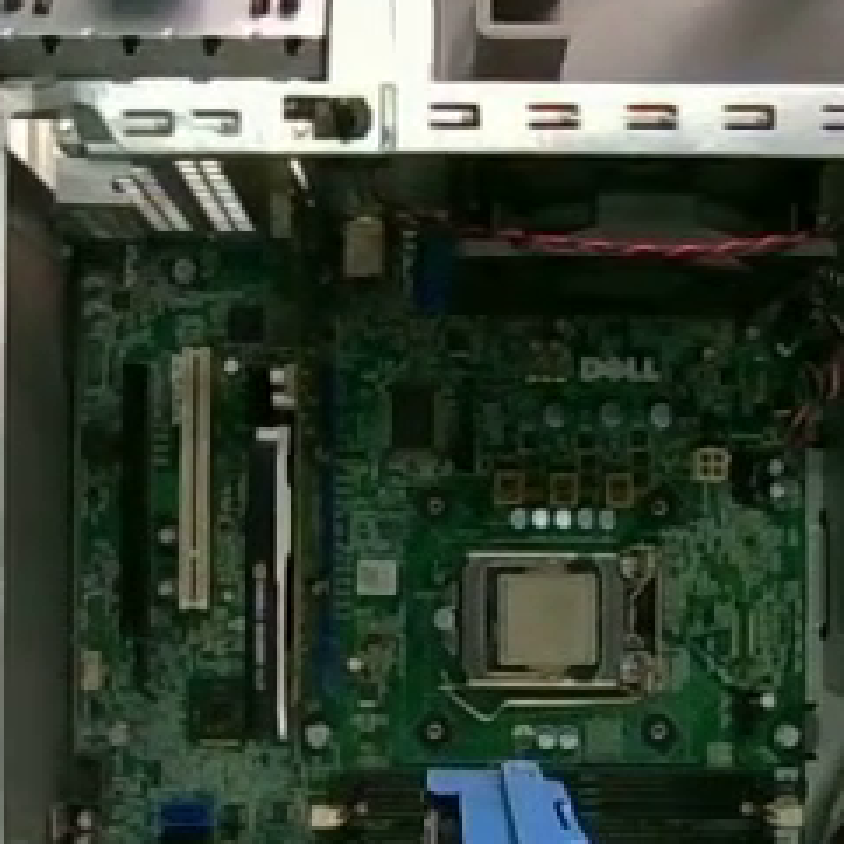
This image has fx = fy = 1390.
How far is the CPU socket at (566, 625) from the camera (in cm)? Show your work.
Physical size: about 6.5 cm
Edges: (460, 625), (656, 625)
Apparent size = 656 - 460 = 196 px
Depth = focal length * physical size / apparent size = 1390 * 6.5 / 196 = 46.1 cm
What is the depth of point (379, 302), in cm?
46.3
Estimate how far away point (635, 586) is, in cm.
46.0
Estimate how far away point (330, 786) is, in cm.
45.7
